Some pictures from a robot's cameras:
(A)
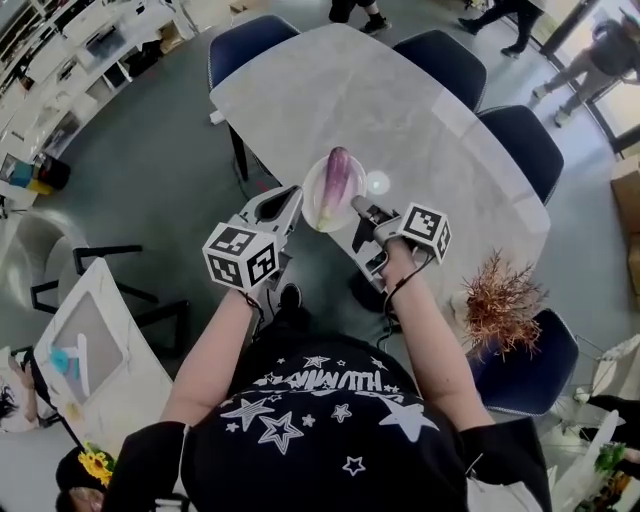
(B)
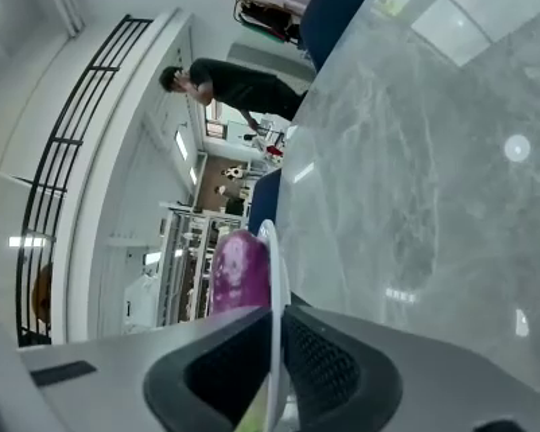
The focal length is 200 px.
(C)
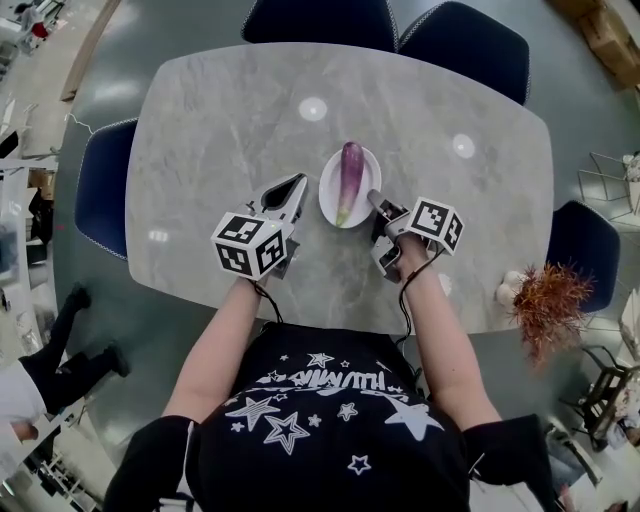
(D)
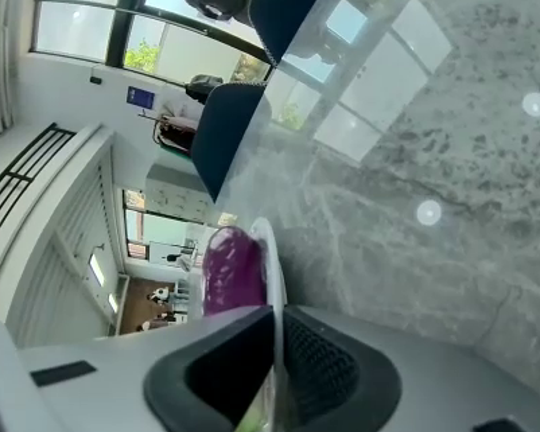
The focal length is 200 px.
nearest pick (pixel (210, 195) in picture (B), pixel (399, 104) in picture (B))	pixel (399, 104) in picture (B)
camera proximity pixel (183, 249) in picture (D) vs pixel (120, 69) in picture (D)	pixel (120, 69) in picture (D)
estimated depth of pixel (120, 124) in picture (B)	2.1 meters
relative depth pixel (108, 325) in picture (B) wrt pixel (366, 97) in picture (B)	2.5 meters
